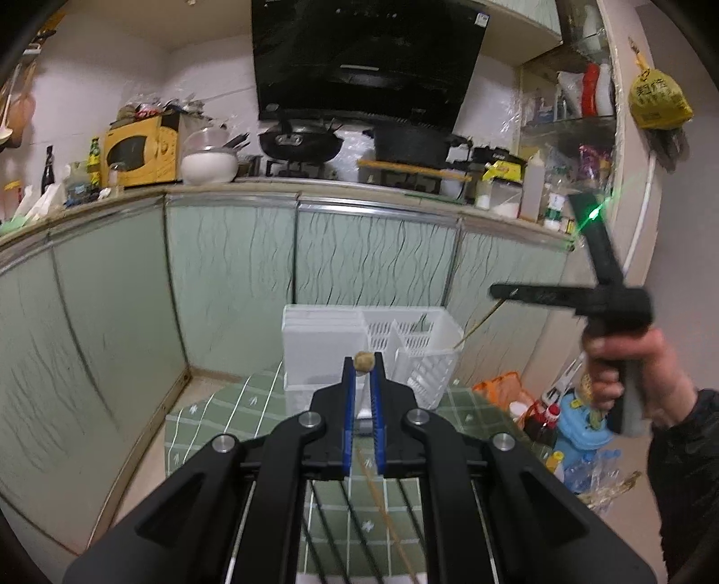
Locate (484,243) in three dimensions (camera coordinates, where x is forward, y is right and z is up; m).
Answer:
(0.721, 0.354, 0.157)

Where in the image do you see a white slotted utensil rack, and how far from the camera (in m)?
[324, 333], 0.328 m

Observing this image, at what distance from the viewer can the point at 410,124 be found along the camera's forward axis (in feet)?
2.883

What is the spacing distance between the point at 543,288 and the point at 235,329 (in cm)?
88.2

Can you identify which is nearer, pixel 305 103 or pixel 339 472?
pixel 339 472

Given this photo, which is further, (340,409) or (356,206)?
(356,206)

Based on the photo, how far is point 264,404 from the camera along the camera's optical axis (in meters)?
0.423

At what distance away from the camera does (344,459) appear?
6.4 cm

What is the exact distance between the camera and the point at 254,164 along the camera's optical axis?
3.297 feet

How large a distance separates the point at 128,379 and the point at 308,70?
127.4cm

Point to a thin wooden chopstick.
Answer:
[477,325]

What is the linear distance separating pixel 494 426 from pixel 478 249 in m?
0.493

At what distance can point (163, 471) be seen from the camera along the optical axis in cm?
58.5

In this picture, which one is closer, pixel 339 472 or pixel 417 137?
pixel 339 472

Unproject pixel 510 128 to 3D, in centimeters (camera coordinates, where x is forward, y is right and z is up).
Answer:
(104.1, 75.5, 85.7)

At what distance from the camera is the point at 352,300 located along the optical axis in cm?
81.3

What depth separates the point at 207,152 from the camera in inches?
24.31

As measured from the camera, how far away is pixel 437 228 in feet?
2.360

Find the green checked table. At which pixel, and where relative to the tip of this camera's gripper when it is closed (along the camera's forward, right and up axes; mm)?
(202, 418), offset (229, -250, -156)

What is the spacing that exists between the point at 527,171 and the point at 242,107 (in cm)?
127.5
